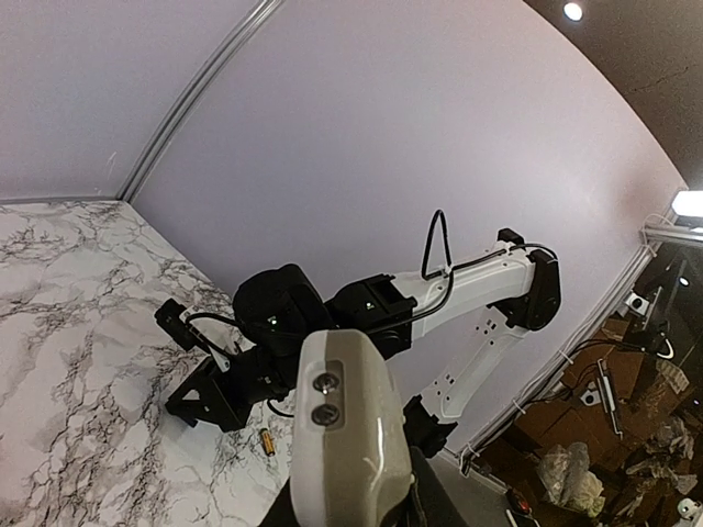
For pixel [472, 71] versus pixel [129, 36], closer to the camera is pixel [129, 36].
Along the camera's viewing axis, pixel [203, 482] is 12.8 inches out.
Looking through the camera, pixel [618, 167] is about 27.1 inches away.
